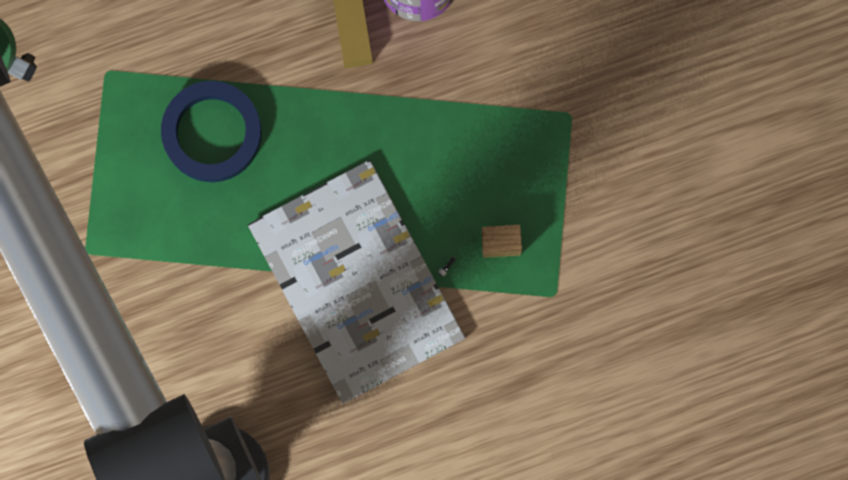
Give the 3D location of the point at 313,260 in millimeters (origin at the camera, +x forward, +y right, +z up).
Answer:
(2691, -120, -22)

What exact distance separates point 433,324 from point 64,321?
2.450 feet

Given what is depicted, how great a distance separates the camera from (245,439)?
2.650 meters

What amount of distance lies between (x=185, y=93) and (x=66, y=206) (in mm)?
180

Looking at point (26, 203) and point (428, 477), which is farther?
point (428, 477)

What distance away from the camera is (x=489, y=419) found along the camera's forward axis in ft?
8.817

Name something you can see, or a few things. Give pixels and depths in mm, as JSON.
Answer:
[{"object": "block", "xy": [501, 241], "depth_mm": 2667}]

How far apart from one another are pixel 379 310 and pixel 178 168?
0.269 metres

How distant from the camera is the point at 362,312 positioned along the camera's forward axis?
2.684 metres

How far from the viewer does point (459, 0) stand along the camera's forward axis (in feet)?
9.000

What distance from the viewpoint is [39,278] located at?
2015 millimetres

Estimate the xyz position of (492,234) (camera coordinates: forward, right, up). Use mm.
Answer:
(2668, 74, 6)

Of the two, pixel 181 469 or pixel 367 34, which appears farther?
pixel 367 34

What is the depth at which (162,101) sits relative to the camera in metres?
2.728

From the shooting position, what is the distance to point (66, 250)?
2024mm

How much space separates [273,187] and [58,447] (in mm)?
365

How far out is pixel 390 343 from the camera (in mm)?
2680
